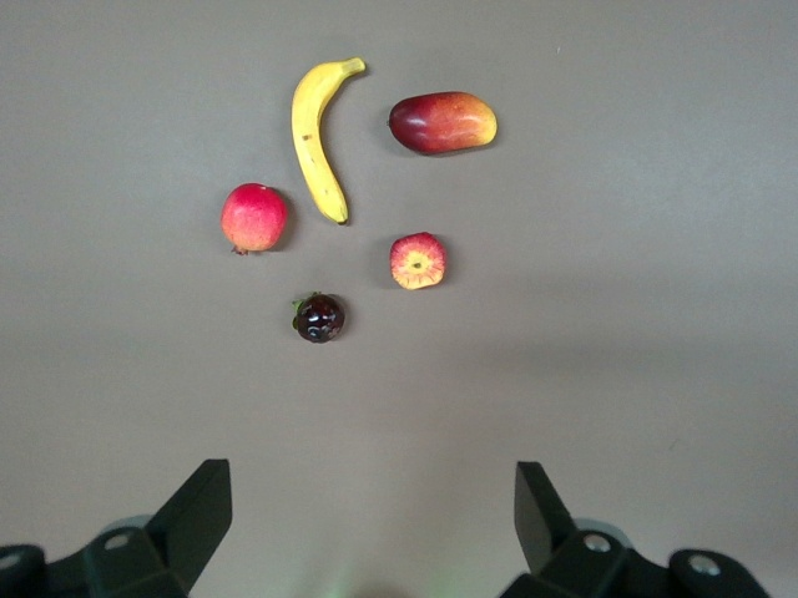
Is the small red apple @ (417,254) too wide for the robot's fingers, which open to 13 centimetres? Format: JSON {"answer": false}
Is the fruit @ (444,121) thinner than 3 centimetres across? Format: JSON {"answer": false}
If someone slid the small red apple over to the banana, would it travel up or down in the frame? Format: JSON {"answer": "up"}
